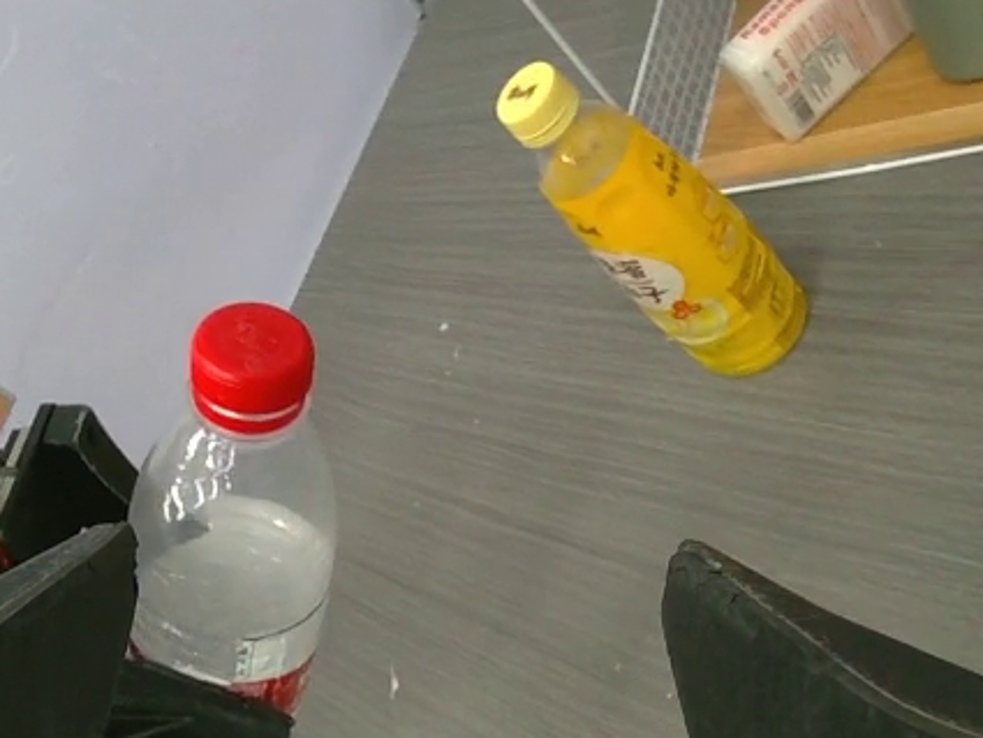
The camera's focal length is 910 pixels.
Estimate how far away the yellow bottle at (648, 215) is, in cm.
40.0
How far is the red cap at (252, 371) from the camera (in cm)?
24.0
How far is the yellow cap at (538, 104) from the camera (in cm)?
34.7
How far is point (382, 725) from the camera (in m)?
0.592
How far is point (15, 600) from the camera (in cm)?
10.9
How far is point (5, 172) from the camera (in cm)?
74.1
